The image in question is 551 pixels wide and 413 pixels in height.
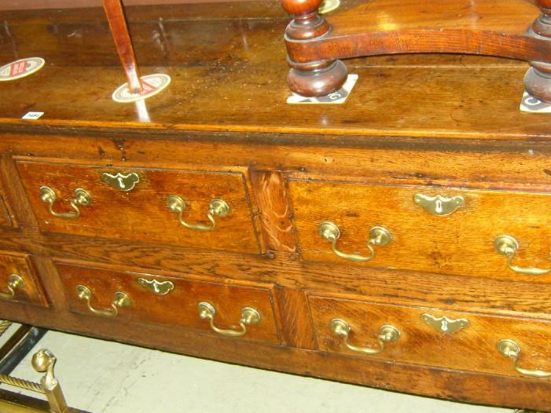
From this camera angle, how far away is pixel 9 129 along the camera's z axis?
5.54 ft

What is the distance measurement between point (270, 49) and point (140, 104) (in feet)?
1.02

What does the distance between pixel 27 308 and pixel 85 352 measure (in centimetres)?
52

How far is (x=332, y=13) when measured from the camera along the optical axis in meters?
1.79

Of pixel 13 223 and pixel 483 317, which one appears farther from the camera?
pixel 13 223

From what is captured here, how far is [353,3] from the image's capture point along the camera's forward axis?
6.00 feet

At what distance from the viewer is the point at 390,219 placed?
57.6 inches

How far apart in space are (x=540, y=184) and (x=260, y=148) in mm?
476

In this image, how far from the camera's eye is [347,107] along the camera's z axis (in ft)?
4.78

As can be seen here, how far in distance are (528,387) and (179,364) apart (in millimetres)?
1154

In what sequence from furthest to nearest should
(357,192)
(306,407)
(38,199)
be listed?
(306,407), (38,199), (357,192)

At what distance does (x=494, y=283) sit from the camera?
147cm

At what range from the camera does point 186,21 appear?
1.97 metres

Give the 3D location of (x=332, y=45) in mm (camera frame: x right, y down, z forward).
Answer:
(97, -277, 1429)

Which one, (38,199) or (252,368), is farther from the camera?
(252,368)

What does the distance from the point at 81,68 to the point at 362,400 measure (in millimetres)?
1126

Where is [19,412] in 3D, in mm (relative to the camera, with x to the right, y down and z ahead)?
(-695, 560, 2251)

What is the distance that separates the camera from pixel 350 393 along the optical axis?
226 centimetres

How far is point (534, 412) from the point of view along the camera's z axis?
1.96m

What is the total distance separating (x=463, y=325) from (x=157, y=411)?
1.05 metres

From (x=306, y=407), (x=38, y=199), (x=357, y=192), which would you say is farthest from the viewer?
(x=306, y=407)

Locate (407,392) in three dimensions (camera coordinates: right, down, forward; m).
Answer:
(0.27, 0.38, 1.72)

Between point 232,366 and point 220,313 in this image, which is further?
point 232,366
